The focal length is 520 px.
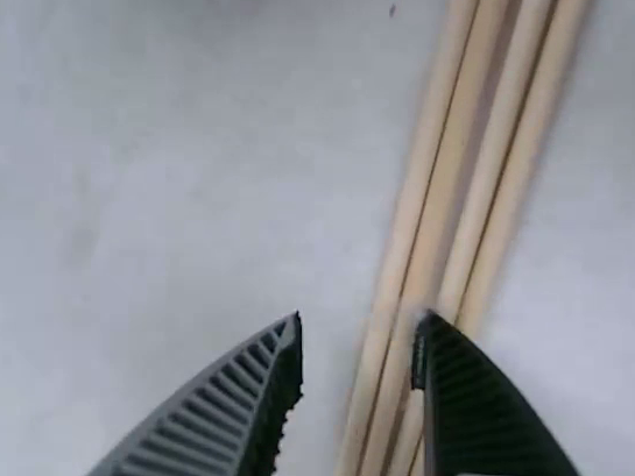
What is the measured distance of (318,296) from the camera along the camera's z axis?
0.447ft

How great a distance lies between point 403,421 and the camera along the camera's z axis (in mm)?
137

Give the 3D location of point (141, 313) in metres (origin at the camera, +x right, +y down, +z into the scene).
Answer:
(-0.050, 0.022, 0.151)

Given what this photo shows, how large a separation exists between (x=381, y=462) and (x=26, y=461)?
118 mm

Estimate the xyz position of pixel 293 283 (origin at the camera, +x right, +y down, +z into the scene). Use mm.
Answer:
(-6, 12, 137)

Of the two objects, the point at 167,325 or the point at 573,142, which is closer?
the point at 573,142

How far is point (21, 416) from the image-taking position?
0.17 meters

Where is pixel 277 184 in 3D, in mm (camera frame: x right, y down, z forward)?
(-10, -13, 132)

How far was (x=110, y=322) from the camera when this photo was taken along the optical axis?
0.15m

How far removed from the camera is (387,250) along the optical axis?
0.13 m

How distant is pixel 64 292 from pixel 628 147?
0.497 ft

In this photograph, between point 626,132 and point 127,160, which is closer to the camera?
point 626,132

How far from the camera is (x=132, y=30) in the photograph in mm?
133

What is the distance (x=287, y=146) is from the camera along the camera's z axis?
0.13 m

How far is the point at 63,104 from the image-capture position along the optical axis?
142mm

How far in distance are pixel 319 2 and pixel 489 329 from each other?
0.09 metres

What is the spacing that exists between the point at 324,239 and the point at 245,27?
0.177ft

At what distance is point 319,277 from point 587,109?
0.07 m

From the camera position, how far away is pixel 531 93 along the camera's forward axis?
0.11 meters

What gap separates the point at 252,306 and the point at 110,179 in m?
0.05
